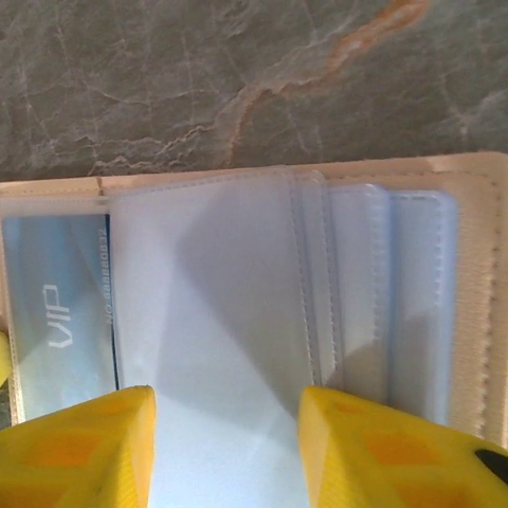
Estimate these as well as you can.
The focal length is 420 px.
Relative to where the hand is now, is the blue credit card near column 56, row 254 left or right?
Left
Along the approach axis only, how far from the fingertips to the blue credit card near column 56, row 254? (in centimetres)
~4.4 centimetres
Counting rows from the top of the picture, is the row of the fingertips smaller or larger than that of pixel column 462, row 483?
Smaller
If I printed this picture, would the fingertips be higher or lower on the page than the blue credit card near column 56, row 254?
Lower
